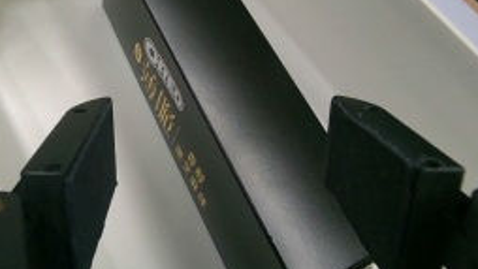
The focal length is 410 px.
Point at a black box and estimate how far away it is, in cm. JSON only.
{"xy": [217, 98], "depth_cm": 17.0}
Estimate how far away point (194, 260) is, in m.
0.19
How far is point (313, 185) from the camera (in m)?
0.16
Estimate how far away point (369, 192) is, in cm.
8.1
